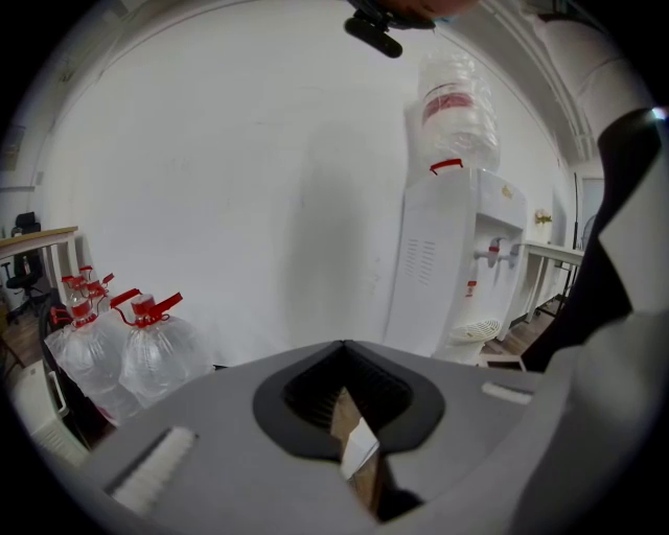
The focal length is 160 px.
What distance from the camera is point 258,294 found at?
1.630 feet

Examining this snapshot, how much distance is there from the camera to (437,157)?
34.1cm

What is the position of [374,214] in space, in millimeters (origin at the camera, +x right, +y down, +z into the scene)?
(127, -165, 497)

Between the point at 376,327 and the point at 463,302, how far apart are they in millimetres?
357

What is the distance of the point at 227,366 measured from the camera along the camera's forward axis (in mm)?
535

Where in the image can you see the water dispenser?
(456,261)

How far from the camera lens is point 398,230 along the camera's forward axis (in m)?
0.524

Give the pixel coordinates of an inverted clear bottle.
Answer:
[452, 110]

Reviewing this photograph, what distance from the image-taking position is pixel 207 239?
0.427 meters

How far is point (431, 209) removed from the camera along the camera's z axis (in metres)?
0.362

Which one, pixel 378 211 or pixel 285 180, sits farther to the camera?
pixel 378 211

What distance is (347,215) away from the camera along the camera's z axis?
485 millimetres

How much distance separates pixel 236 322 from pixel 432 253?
668 millimetres

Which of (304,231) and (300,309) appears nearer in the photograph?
(304,231)

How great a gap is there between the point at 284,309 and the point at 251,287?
0.137m

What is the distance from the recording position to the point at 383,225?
51.1 centimetres

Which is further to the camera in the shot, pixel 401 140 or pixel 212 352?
pixel 212 352

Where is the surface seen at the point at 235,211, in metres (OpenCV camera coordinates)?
(-0.309, -0.165, 0.425)

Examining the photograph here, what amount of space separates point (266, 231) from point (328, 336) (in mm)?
445
